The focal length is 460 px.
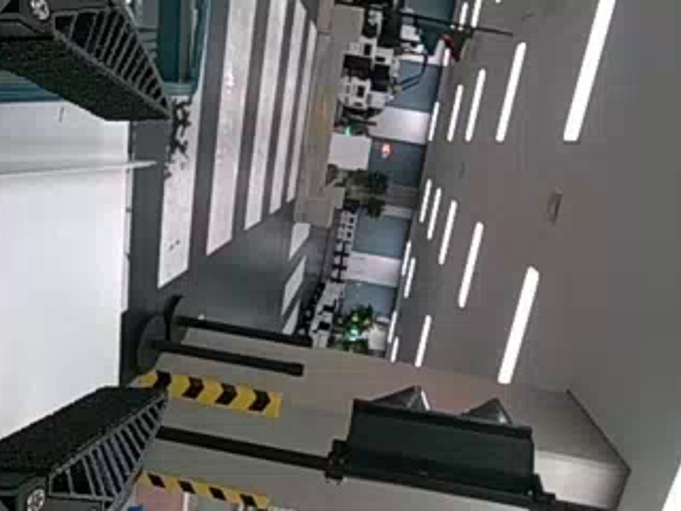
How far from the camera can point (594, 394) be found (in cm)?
288.4

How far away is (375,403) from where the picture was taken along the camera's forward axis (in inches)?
73.24

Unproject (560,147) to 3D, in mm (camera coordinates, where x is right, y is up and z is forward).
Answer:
(2000, 980, 4162)

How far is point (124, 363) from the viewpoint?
2.388m

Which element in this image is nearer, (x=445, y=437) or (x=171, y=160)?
(x=445, y=437)

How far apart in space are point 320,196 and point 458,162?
10.325 ft

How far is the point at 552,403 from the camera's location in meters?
2.984

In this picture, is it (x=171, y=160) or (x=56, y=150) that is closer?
(x=56, y=150)

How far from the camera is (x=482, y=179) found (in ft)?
22.770

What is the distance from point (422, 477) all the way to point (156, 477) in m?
1.765

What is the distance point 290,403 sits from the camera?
8.510 ft

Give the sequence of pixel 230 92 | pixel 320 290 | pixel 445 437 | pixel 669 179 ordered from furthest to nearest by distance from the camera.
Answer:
pixel 320 290 → pixel 230 92 → pixel 669 179 → pixel 445 437

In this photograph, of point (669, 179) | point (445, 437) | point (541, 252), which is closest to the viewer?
point (445, 437)

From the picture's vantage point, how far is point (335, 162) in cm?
878.8

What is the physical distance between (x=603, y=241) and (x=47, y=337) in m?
3.352

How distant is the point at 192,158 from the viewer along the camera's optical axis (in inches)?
109.16

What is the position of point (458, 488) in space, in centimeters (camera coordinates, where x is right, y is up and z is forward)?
(43.6, -86.2, 169.7)

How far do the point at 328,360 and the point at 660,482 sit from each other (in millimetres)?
1908

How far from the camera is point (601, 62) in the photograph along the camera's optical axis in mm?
3618

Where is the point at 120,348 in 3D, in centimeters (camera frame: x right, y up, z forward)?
(-111.0, -46.7, 232.4)

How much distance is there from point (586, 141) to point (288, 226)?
12.913ft

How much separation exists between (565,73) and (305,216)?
3805 mm

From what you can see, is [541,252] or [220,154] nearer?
[220,154]
